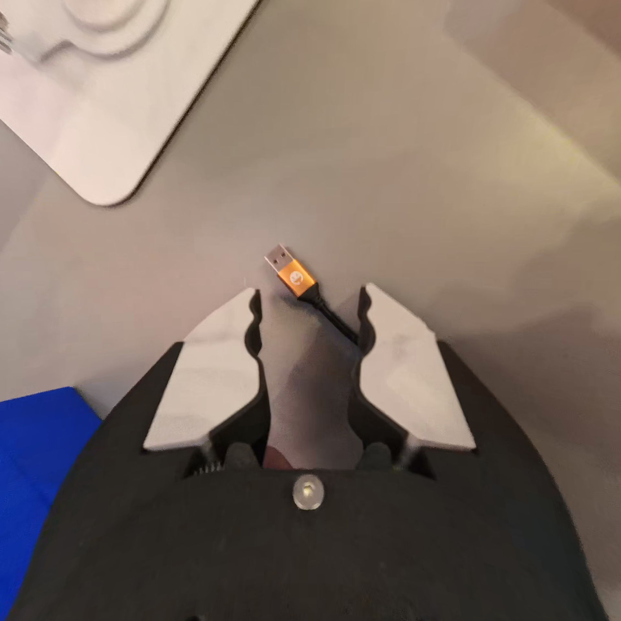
the spot at <313, 27> range from camera	14.1 cm
depth to the orange USB-A plug at pixel <291, 273>	14.5 cm
the spot at <366, 124> behind the spot at <541, 538> (depth)	9.3 cm
the orange USB-A plug at pixel <291, 273> / the spot at <541, 538> distance	12.7 cm
depth to the spot at <51, 324>	18.9 cm
